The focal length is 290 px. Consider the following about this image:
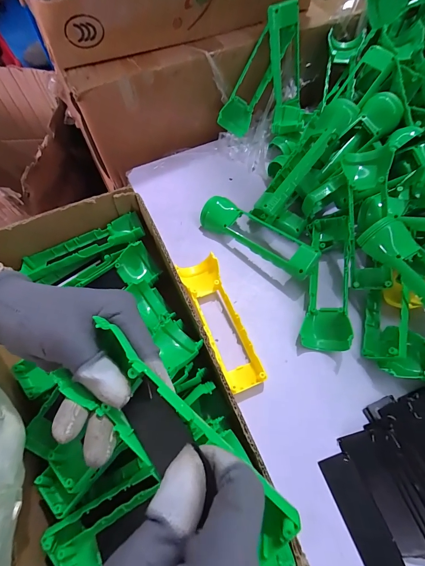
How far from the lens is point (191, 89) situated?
0.44 m

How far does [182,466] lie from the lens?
14.9 cm

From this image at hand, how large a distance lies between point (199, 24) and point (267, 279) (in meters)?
0.39

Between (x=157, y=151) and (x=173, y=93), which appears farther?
(x=157, y=151)

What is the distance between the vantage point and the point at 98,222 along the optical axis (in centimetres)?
40.3

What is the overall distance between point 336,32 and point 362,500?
0.60 metres

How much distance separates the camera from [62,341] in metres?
0.18

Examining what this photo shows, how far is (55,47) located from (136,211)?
22.6 cm

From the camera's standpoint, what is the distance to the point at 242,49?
420 mm

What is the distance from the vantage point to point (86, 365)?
180 mm

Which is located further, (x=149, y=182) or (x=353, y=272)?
(x=149, y=182)

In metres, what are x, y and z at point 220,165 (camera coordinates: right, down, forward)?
(0.012, -0.192, 0.476)

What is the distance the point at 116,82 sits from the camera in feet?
1.33

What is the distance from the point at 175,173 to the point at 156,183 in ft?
0.12

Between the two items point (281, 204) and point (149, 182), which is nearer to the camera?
point (281, 204)

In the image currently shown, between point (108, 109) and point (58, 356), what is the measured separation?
38.8 centimetres

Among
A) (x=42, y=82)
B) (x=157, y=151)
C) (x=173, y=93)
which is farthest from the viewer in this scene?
(x=42, y=82)

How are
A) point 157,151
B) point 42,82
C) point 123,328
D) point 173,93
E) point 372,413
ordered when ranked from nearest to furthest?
1. point 123,328
2. point 372,413
3. point 173,93
4. point 157,151
5. point 42,82

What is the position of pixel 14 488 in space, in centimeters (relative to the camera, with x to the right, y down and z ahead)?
(-14.2, 14.8, 21.0)

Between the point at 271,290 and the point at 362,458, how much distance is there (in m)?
0.19

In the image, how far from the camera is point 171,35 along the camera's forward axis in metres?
0.42

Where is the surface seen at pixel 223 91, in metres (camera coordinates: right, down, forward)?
(0.016, -0.297, 0.453)

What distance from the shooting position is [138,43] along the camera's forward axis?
16.01 inches
